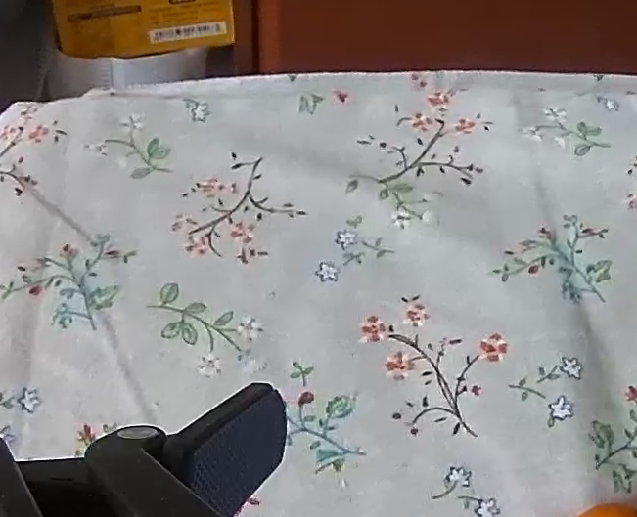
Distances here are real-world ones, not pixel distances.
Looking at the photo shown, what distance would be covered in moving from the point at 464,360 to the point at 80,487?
193 mm

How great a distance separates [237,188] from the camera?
319 millimetres

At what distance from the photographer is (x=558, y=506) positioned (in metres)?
0.23

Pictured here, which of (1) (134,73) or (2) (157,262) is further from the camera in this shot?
(1) (134,73)

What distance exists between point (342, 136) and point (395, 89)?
0.04 meters

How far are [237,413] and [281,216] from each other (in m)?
0.19

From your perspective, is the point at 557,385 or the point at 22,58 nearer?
the point at 557,385

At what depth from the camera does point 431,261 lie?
0.966ft

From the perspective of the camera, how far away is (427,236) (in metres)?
0.30

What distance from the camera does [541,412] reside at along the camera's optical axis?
25.1 cm

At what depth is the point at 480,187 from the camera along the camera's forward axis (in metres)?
0.32

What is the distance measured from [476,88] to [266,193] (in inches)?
4.60

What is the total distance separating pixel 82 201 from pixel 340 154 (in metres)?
0.12

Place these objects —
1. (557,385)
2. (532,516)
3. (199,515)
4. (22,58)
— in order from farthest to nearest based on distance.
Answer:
(22,58), (557,385), (532,516), (199,515)

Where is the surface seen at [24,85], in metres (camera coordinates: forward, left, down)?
(0.491, 0.218, -0.118)

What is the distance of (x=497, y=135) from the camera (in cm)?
33.1

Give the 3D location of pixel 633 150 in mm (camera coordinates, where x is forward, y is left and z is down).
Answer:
(320, -148, -51)

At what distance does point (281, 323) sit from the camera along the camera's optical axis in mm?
278

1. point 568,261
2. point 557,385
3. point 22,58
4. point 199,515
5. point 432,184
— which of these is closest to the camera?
point 199,515

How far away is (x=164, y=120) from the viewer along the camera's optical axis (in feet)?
1.10

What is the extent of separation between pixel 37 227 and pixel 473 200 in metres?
0.19

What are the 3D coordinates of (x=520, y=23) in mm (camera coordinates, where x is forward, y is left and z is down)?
(326, -93, -112)

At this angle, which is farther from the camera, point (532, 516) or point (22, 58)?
point (22, 58)
